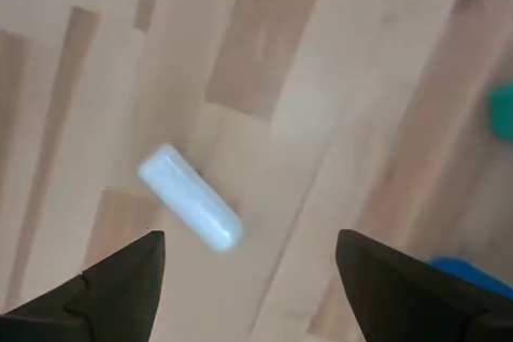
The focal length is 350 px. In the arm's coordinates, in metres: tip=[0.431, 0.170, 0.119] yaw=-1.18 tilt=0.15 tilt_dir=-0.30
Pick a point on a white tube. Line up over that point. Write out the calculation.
White tube: pixel (190, 198)
Spot straight below the gripper: (216, 165)
Offset right in the image: about -0.017 m
Offset up in the image: about -0.016 m
Image right, in the arm's axes = (cos(yaw), sin(yaw)) = (cos(-1.18), sin(-1.18)) = (0.381, -0.925)
Image up, in the arm's axes = (-sin(yaw), cos(yaw)) = (0.925, 0.381)
Move = offset right * image right + offset up * image up = -0.017 * (0.381, -0.925) + (-0.016) * (0.925, 0.381) = (-0.021, 0.010) m
Target = tip + move = (0.431, 0.170) + (-0.021, 0.010) = (0.410, 0.180) m
Distance to move = sqrt((-0.021)^2 + 0.010^2) = 0.023 m
Lined up to begin with (within 0.02 m)? 0.023 >= 0.02, so no
